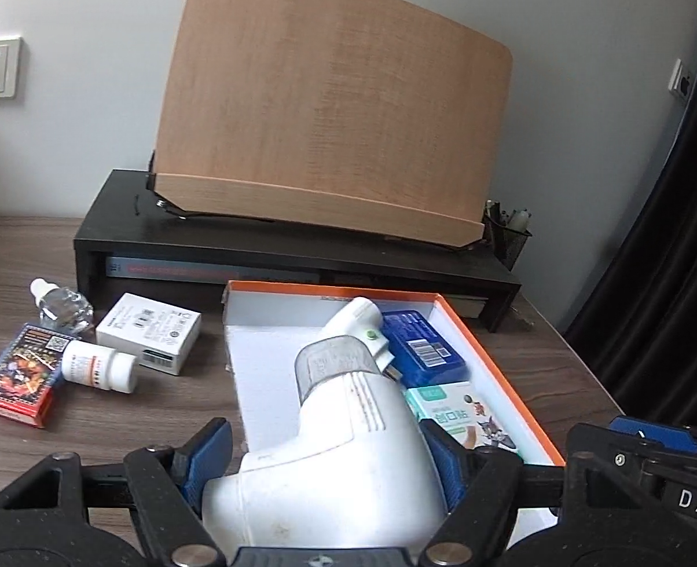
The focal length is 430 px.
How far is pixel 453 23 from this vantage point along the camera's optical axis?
43.6cm

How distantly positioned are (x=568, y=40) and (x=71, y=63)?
28.48 inches

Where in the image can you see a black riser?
[267, 256]

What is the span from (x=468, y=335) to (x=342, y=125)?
24.9 cm

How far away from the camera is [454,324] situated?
436 mm

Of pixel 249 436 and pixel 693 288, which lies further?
pixel 693 288

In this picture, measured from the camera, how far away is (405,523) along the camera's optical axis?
8.6 cm

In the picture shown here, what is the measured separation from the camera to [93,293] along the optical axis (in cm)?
36.1

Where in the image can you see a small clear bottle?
[56, 303]

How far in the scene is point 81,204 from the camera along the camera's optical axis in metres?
0.494

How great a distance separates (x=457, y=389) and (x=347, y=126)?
0.930 ft

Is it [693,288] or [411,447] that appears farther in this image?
[693,288]

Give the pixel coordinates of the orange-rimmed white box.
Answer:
(270, 355)

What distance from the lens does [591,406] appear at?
1.516 feet

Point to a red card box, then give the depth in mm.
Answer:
(18, 376), 244 mm

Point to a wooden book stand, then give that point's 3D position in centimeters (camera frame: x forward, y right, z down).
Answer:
[326,129], at (43.0, -2.1, -16.0)

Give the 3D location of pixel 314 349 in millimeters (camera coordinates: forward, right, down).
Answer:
(148, -12, 23)

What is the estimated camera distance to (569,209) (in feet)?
2.486

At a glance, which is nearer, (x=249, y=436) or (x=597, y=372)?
(x=249, y=436)

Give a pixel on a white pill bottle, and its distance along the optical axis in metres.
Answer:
(100,369), 0.272 metres

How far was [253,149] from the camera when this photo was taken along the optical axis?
1.348ft

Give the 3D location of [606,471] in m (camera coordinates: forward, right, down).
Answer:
(0.079, 0.060, 0.041)

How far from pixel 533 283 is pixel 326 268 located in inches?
22.84
